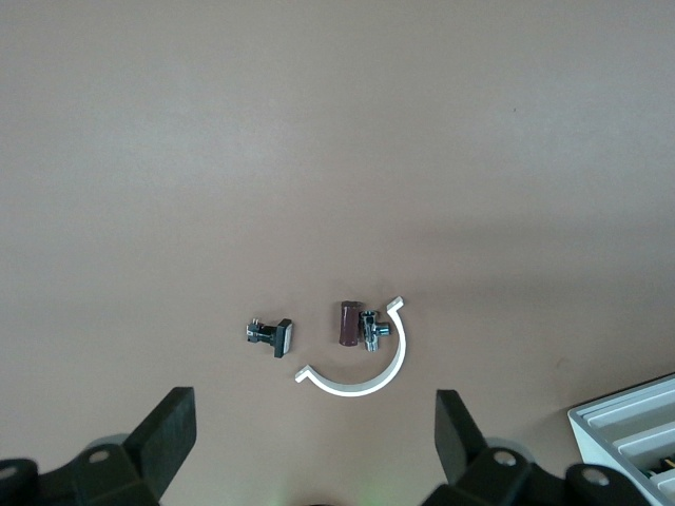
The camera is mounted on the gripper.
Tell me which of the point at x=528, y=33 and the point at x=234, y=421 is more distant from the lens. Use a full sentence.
Ranking the point at x=528, y=33 and the point at x=234, y=421 by depth, the farther comes out as the point at x=234, y=421.
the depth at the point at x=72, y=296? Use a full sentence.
The point at x=72, y=296 is at a depth of 61.0 centimeters.
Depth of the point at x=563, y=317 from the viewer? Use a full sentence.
The camera is separated from the point at x=563, y=317 by 61.1 centimeters.
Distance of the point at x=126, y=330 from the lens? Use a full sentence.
The distance from the camera to the point at x=126, y=330 is 61.9 centimeters.
